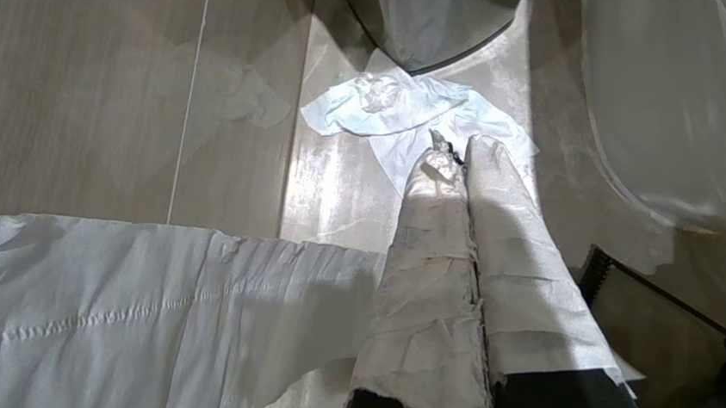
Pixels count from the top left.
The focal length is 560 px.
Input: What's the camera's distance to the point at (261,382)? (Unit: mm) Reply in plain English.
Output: The range from the camera to the point at (261,382) is 297 millimeters.
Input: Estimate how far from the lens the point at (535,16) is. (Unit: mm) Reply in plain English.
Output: The point at (535,16) has a depth from the camera of 684 millimeters.
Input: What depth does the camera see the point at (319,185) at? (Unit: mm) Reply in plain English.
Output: Measured from the camera, the point at (319,185) is 673 millimeters away.
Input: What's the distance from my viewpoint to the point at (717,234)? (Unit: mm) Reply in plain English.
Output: From the lens, the point at (717,234) is about 625 millimeters away.
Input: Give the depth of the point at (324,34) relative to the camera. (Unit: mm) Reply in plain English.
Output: The distance between the lens and the point at (324,34) is 696 millimeters.
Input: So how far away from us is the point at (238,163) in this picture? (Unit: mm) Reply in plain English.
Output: Seen from the camera, the point at (238,163) lies at a depth of 515 millimeters.
